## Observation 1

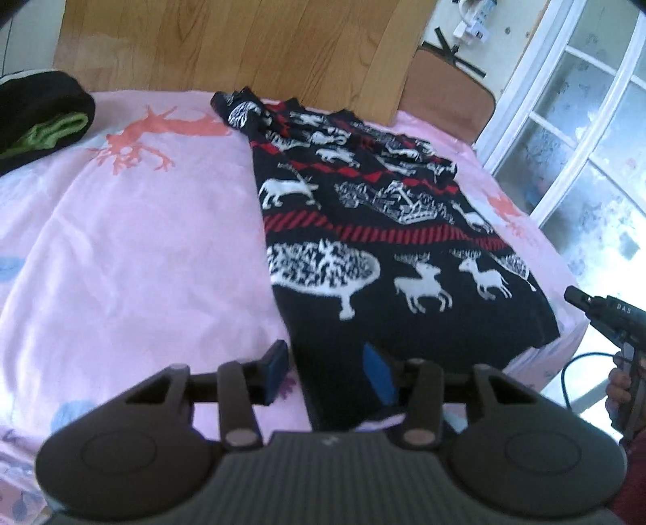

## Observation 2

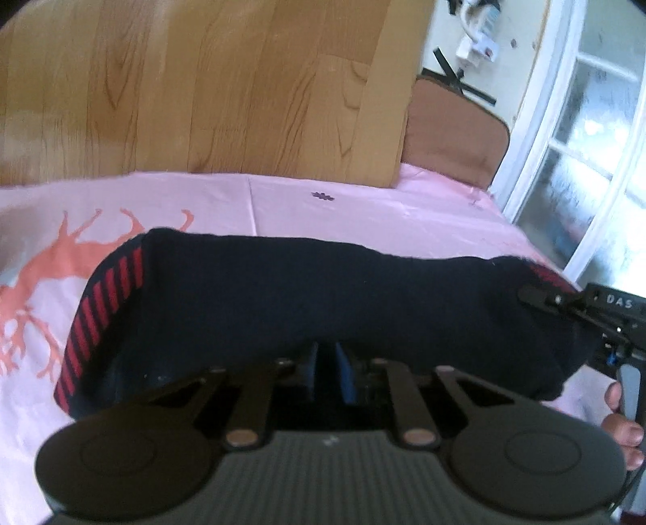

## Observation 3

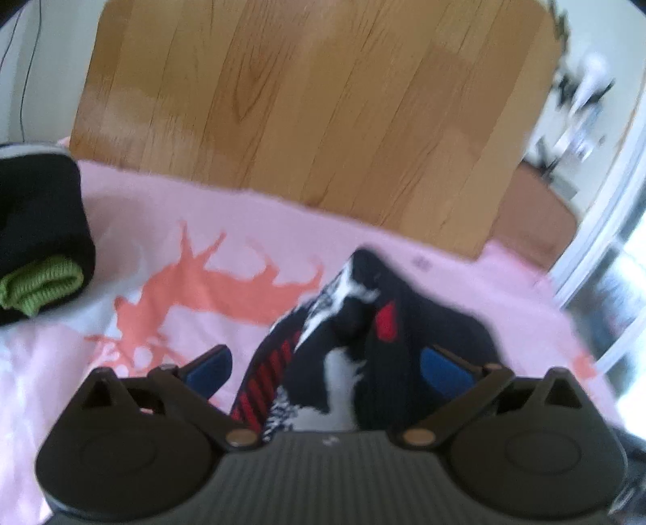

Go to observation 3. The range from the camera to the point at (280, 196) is 44 centimetres.
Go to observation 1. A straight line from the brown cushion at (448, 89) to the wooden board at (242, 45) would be 49 centimetres long.
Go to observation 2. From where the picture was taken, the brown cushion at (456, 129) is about 52 centimetres away.
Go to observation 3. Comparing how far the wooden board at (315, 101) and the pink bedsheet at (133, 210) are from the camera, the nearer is the pink bedsheet.
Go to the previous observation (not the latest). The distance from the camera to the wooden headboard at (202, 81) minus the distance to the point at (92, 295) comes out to 21 centimetres.
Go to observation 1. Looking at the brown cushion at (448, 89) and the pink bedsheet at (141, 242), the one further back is the brown cushion.
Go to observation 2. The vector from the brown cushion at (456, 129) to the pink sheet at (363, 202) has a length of 29 centimetres.
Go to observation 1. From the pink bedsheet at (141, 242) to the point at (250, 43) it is 49 centimetres.
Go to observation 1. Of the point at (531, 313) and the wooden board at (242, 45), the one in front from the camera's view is the point at (531, 313).
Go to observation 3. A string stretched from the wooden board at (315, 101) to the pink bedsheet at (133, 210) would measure 28 centimetres.
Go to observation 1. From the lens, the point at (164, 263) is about 16 centimetres away.
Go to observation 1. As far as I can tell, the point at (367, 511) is 4 centimetres from the camera.
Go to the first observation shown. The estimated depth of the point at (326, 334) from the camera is 16 centimetres.
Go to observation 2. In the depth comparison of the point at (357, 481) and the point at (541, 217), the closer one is the point at (357, 481).
